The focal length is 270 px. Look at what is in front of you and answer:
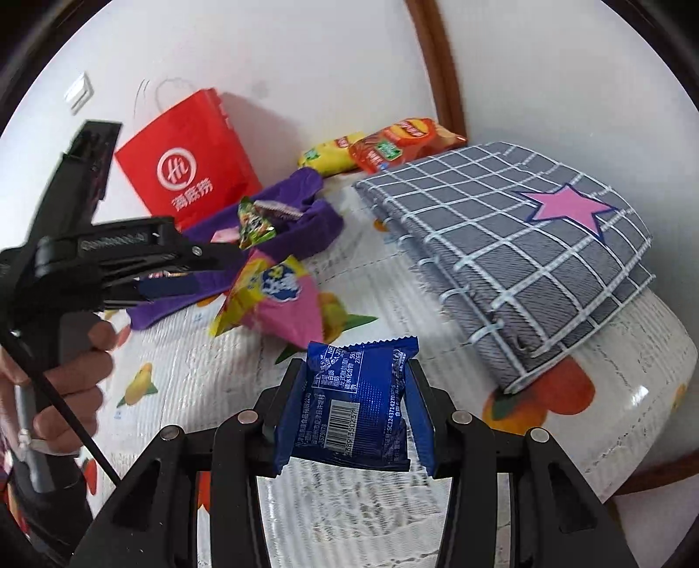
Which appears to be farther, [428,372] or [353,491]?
[428,372]

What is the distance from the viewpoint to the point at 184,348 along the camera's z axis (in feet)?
0.835

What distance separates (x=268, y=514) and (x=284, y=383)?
0.112 meters

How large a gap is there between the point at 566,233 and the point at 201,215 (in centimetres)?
57.9

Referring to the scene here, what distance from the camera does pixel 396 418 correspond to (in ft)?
0.320

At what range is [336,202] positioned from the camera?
1.248 feet

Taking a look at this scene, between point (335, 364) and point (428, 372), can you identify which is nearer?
point (335, 364)

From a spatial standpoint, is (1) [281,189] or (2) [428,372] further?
(1) [281,189]

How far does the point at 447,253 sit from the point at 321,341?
0.379 ft

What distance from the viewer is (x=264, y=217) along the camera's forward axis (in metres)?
0.332

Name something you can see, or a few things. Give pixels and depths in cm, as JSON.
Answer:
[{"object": "blue packet", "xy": [356, 409], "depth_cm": 10.0}]

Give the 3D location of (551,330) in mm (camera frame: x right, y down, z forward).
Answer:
(114, 19, 125)

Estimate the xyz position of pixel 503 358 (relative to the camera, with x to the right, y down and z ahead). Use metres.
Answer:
(0.089, 0.036, 0.141)

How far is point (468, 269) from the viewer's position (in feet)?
0.569

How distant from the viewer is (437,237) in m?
0.207

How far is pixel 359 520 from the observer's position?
0.111 m

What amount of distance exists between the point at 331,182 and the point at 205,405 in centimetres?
40.7

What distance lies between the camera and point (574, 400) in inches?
4.57
